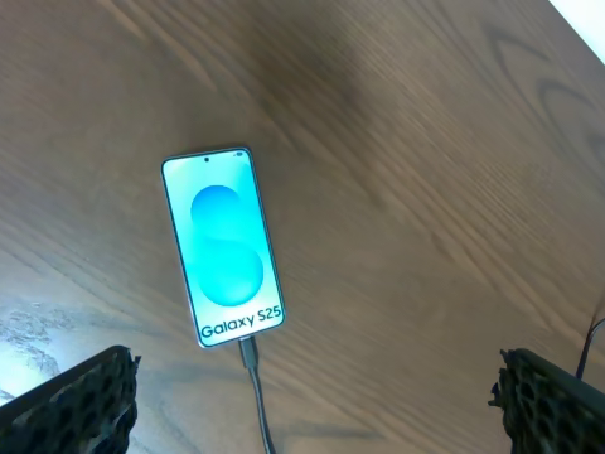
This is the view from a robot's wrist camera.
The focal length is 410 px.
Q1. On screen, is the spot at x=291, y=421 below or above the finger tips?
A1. below

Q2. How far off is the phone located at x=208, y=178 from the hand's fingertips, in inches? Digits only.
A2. 9.5

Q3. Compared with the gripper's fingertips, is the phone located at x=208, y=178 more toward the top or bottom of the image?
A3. top

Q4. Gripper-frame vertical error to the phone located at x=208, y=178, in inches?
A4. 1.2 down

